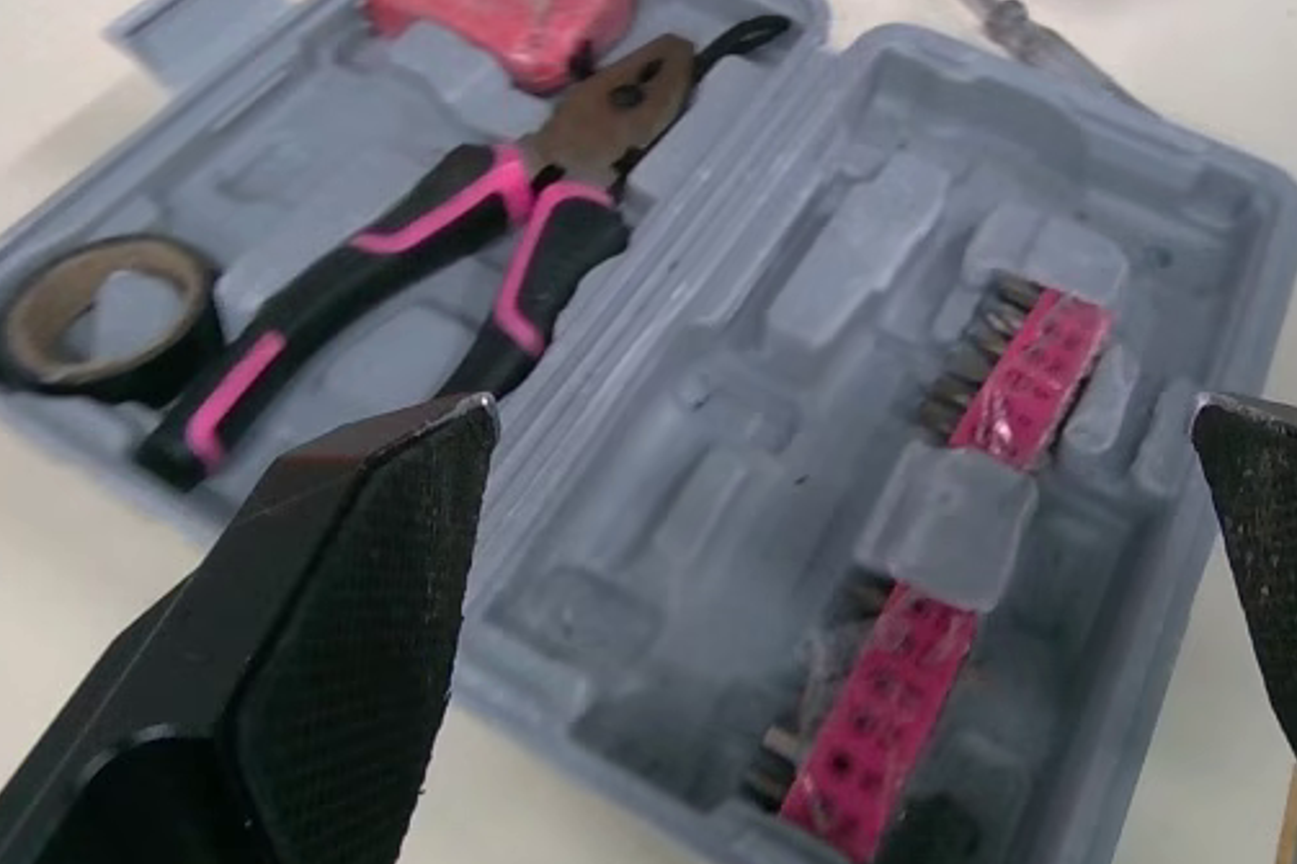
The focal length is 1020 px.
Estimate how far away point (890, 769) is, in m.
0.173
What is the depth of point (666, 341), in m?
0.216
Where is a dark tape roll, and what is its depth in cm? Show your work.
Location: (55, 297)
Edges: (5, 306), (220, 327)
Span in pixels = sqrt((220 - 5)**2 + (327 - 306)**2) = 216 px
True span ~ 4.6 cm
Distance = focal length * true span / span in pixels = 1020 * 4.6 / 216 = 21.7 cm
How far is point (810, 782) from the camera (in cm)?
17.0
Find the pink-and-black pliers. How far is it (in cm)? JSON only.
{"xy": [553, 184], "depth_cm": 24.9}
